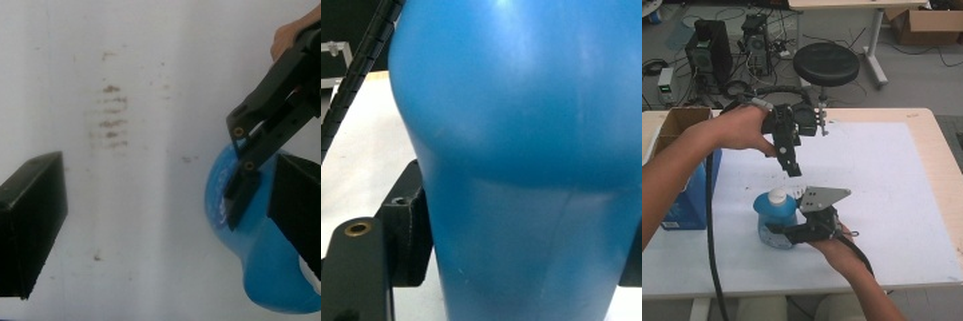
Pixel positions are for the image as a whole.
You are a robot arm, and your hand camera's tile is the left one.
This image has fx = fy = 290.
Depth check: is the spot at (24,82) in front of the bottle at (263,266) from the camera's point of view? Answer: no
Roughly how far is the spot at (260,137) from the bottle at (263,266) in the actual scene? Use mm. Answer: 69
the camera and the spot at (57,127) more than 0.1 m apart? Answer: yes
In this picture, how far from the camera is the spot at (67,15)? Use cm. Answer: 27.6
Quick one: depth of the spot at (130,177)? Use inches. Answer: 11.7
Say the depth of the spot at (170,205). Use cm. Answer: 30.3
